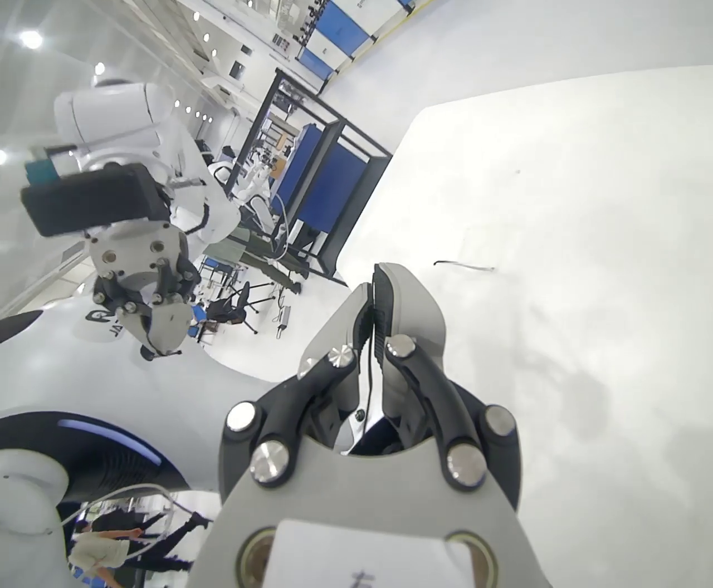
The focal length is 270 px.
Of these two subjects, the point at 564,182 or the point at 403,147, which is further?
the point at 403,147

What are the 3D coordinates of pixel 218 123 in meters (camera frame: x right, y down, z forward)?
(-3.158, -3.337, 5.361)

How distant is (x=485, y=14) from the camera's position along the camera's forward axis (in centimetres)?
218.0

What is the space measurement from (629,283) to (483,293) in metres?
0.17

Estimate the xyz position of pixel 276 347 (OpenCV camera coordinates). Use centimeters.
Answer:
(-95.7, 69.3, 279.0)

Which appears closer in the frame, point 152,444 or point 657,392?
point 657,392

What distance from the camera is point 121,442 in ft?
1.00

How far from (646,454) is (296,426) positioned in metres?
0.33

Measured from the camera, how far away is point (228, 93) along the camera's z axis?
5.21 meters

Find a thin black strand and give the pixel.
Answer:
[370,375]

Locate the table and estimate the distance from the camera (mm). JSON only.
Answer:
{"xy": [558, 166], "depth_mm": 400}

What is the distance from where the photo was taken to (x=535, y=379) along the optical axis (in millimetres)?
323

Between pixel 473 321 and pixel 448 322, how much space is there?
0.04m

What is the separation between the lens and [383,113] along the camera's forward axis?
3.06 meters

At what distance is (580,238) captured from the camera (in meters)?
0.34

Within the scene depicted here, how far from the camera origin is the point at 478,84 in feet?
6.15

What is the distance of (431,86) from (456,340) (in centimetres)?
278.1

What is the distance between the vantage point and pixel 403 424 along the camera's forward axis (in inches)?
3.45

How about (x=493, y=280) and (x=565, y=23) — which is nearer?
(x=493, y=280)
